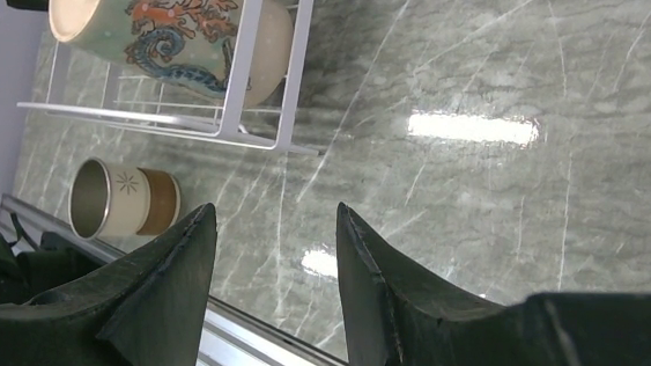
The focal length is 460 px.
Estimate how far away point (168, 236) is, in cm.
11.4
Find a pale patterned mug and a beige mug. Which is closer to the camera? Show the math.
Pale patterned mug: at (146, 8), depth ≈ 25.0 cm
Beige mug: at (117, 199), depth ≈ 40.8 cm
Comparison: 25.0 < 40.8
Closer: pale patterned mug
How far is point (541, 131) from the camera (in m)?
0.265
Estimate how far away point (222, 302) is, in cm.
41.1
